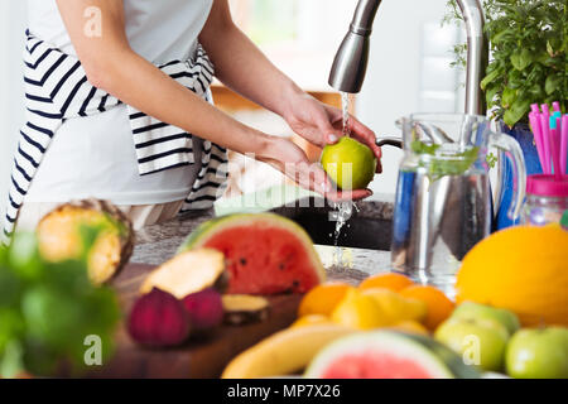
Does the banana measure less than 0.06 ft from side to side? No
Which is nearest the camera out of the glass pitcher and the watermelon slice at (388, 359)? The watermelon slice
